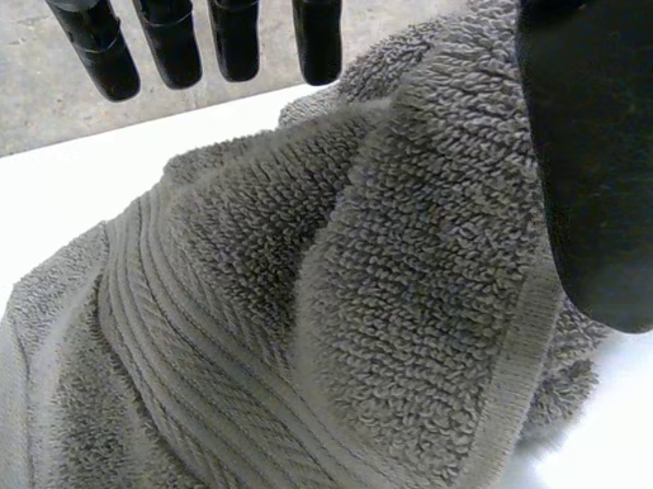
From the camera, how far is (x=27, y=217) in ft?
1.51

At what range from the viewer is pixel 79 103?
613 millimetres

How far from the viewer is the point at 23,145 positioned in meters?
0.60

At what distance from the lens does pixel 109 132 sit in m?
0.63

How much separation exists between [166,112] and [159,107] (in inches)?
0.45

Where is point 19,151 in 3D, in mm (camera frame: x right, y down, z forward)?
(-376, -114, 604)

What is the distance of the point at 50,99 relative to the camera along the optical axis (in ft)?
1.96

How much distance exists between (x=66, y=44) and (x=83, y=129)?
0.334 feet

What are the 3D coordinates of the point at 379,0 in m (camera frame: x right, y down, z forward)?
(0.081, -0.370, 0.737)

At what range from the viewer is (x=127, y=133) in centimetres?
62.5

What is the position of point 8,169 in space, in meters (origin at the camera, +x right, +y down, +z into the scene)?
(-0.361, -0.086, 0.560)

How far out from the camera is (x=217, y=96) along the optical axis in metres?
0.69

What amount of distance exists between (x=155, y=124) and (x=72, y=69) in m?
0.11

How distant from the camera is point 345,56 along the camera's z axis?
75.0 cm

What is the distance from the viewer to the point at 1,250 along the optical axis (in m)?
0.42

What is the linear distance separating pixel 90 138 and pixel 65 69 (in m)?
0.09
